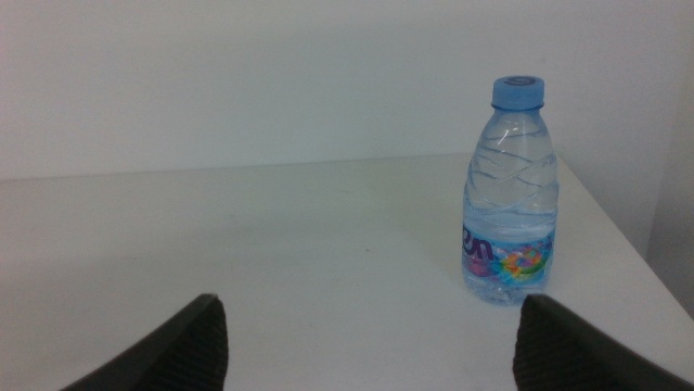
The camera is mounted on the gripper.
Prompt: narrower than 10 centimetres, the bottle at 512,186?
Response: yes

Prompt: is the blue cap at 518,90 thinner than 6.9 centimetres across
Response: yes

Prompt: Tell me how long the bottle at 512,186 is, end to end. No need to be exact. Spell it out.
Response: seventeen centimetres

